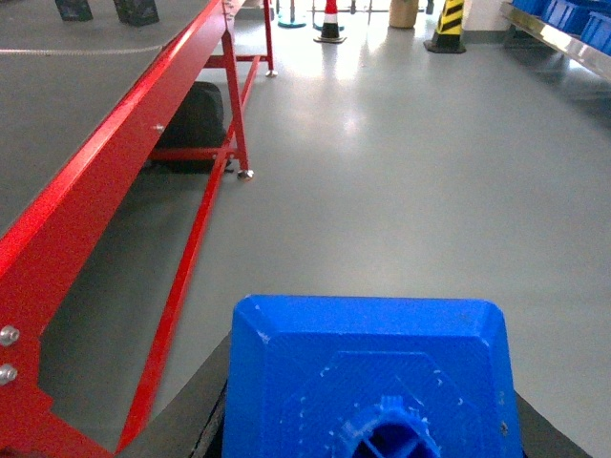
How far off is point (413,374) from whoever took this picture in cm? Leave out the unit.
6.1
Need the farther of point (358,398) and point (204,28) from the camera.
point (204,28)
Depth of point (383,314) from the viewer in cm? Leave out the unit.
6.5
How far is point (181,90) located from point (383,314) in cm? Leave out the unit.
104.4
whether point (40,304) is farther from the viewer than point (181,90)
no
